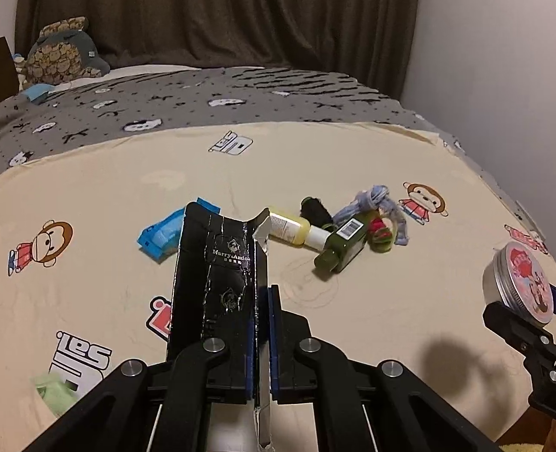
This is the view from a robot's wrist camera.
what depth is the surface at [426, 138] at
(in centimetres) Roughly 58.2 centimetres from the viewpoint.
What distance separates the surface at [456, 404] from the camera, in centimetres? I'd say 16.5 centimetres.
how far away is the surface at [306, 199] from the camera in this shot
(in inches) Maybe 12.9 inches.
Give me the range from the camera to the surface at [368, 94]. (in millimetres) 876 millimetres.
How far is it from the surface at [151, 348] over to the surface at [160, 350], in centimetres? approx 0.8 centimetres
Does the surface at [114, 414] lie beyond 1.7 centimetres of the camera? Yes
